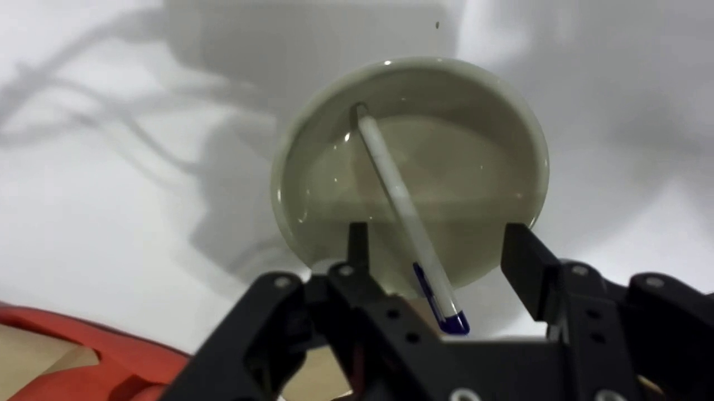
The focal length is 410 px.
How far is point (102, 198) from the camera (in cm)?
27.3
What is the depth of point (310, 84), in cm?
23.5
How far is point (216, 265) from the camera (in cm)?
30.4
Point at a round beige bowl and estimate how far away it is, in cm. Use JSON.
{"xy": [459, 127], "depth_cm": 23.0}
